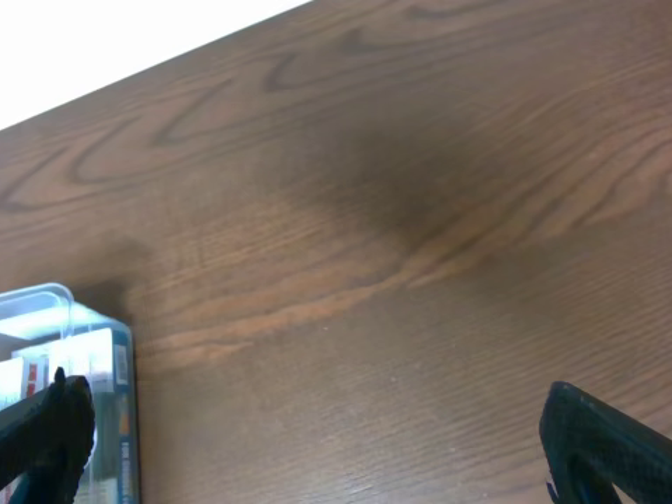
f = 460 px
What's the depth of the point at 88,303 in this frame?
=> 43.2 cm
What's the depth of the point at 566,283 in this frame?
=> 36.9 cm
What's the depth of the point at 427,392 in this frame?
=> 35.8 cm
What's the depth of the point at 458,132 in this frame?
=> 42.9 cm
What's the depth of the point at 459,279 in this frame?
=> 38.3 cm
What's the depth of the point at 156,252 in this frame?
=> 43.8 cm
